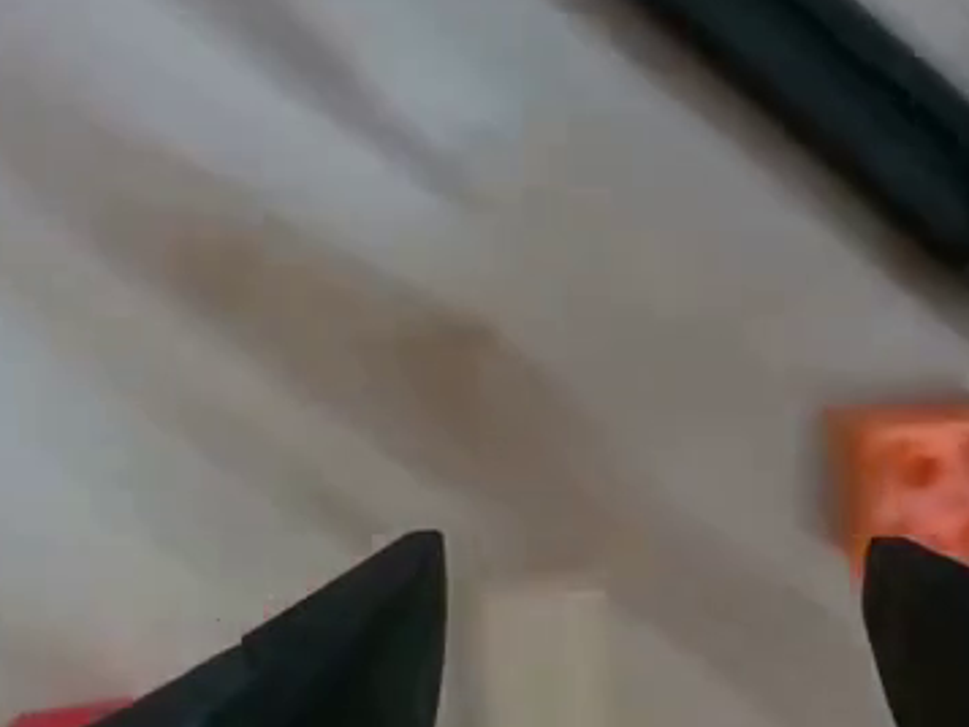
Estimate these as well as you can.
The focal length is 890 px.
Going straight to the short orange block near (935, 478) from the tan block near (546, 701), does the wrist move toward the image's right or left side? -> right
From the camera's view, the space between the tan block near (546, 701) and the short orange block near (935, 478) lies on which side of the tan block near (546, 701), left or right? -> right
